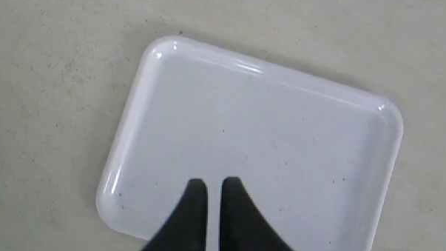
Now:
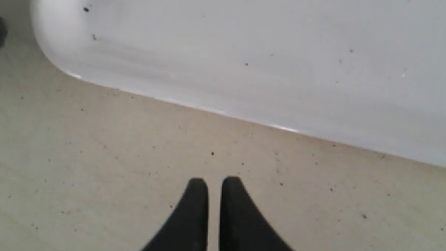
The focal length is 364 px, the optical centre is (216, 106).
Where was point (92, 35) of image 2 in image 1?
[122, 206]
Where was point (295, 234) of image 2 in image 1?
out of view
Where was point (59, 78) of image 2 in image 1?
[103, 225]
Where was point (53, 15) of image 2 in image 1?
[104, 197]
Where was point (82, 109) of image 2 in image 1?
[113, 242]
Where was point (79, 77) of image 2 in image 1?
[115, 228]
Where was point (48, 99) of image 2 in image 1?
[96, 236]
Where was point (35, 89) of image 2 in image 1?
[90, 230]
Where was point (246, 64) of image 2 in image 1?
hidden
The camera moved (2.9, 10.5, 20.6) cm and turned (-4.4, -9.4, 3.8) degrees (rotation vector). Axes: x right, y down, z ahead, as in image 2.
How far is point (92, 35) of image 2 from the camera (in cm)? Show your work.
In image 1: (122, 206)
Lens distortion: small
Without the rotation = (122, 206) rotated by (4.4, 9.4, -3.8) degrees = (190, 178)
Parallax in y = 178 − 35 = 143 px
Pixels from centre = 178 − 106 = 72 px
Depth = (focal length × move down − pixels from centre × move ahead) ÷ parallax = (364 × 10.5 − 72 × 20.6) ÷ 143 = (3822 − 1483.2) ÷ 143 = 2338.8 ÷ 143 = 16.4 cm
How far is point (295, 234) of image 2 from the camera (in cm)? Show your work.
In image 1: out of view, so can't triangulate
Depth ≈ 15.3 cm
